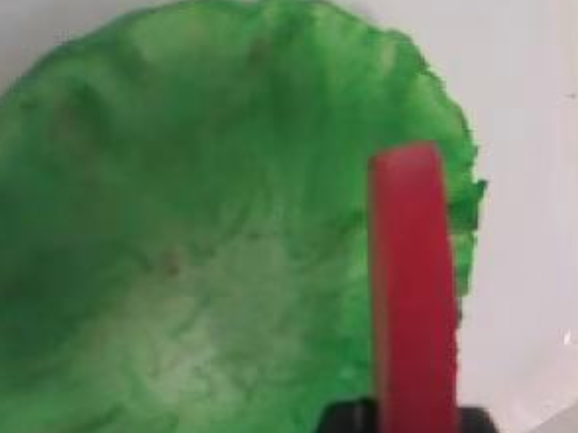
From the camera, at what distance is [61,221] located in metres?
0.178

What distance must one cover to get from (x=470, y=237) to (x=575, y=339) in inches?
3.65

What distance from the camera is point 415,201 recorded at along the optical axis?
0.318 ft

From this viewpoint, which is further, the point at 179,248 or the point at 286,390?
the point at 286,390

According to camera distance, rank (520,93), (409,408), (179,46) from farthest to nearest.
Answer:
1. (520,93)
2. (179,46)
3. (409,408)

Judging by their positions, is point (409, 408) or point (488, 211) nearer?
point (409, 408)

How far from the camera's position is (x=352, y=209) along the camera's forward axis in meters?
0.207

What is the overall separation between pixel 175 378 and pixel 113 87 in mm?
61

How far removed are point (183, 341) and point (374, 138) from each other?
57mm

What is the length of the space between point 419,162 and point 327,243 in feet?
0.349

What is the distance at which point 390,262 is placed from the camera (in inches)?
3.70

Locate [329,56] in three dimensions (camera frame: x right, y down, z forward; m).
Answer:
(0.008, -0.032, 0.193)

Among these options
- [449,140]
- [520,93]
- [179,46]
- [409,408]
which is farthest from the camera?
[520,93]

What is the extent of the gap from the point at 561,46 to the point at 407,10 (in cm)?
5.2

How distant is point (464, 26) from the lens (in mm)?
232

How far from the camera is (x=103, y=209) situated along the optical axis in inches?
7.11

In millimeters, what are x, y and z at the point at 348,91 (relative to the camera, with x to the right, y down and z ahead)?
(12, -26, 197)

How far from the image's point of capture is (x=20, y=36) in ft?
0.611

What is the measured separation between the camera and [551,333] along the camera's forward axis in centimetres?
28.5

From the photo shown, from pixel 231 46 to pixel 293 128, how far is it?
2.2 cm

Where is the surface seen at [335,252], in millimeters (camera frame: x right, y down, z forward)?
(10, 8, 208)

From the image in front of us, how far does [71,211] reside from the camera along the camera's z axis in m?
0.178
